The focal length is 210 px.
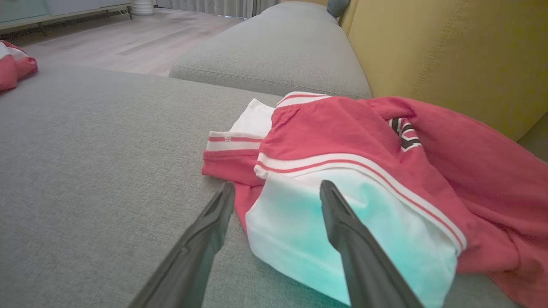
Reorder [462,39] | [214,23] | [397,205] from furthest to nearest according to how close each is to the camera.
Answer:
[214,23] > [462,39] > [397,205]

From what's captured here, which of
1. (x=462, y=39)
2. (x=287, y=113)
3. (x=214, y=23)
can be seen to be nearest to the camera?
(x=287, y=113)

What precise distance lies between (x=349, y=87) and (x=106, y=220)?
54.5cm

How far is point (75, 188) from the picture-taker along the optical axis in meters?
0.169

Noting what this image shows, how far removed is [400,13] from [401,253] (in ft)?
2.152

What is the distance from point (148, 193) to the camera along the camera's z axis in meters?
0.172

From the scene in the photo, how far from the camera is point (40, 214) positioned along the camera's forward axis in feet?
0.495

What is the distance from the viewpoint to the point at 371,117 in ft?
0.573

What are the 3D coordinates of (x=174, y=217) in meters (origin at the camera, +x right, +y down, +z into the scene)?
(-0.076, 0.035, 0.159)

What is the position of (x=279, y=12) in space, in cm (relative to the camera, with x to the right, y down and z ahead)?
(3.2, -101.4, 132.3)

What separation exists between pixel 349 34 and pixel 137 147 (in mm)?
1321

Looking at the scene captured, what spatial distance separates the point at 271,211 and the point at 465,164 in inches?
5.97

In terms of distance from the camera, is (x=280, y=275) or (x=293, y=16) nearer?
(x=280, y=275)

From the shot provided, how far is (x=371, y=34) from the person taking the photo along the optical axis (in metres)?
0.743

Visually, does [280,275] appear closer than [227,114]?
Yes

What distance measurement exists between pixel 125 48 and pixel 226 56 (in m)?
1.641

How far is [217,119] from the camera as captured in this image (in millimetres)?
261

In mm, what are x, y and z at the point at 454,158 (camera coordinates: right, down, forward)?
(138, -10, 158)

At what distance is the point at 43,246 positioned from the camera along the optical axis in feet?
0.445

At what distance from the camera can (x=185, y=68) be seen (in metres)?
0.530

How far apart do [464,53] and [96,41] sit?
7.961 feet

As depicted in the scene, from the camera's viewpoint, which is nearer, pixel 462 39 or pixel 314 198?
pixel 314 198

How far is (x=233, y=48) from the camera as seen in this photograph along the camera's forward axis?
1.923ft
